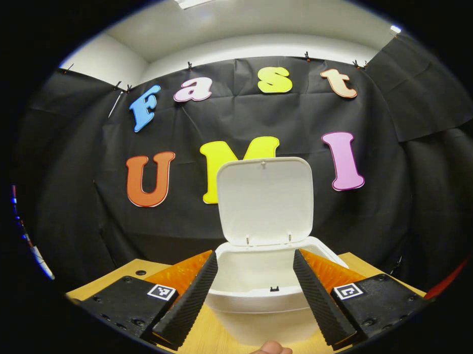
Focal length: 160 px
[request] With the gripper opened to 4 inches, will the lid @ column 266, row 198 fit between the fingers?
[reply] Nope
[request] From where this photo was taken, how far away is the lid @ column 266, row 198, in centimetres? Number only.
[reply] 29.4
